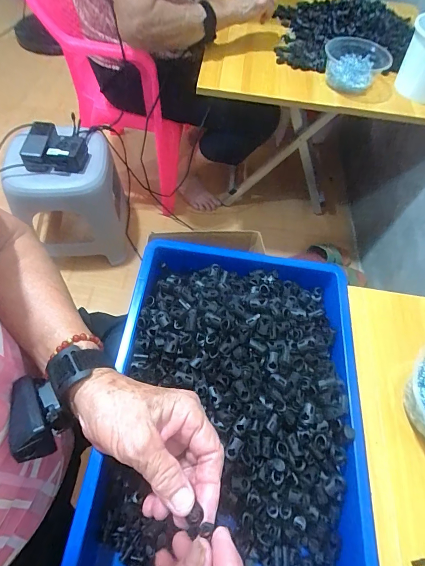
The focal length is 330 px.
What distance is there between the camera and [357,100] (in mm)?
752

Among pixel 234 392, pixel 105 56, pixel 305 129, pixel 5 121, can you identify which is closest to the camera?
pixel 234 392

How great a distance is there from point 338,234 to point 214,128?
1.979ft

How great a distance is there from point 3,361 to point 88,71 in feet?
2.93

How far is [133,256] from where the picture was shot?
1.06 m

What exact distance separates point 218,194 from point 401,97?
59.0 cm

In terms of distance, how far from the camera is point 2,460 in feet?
0.88

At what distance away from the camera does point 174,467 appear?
0.791ft

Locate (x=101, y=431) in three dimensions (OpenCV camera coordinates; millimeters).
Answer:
(-83, 111, 238)

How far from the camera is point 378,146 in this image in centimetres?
122.1

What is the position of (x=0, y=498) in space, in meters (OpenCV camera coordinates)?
(-0.182, 0.185, 0.270)

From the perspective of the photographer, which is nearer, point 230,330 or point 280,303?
point 230,330

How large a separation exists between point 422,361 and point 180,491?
1.024 feet

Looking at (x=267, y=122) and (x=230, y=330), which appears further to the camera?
(x=267, y=122)

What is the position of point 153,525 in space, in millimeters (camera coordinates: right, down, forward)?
(-55, 224, 298)

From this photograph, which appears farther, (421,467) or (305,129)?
(305,129)

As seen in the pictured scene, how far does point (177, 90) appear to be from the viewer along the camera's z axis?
2.888ft

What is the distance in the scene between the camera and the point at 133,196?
1.20 m

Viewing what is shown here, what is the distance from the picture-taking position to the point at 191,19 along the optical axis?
2.196 feet

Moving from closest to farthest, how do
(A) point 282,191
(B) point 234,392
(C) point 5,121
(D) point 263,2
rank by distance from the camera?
(B) point 234,392 < (D) point 263,2 < (A) point 282,191 < (C) point 5,121

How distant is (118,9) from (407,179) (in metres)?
0.87

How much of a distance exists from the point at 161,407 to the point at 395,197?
1074 millimetres

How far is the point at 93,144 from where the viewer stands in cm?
86.0
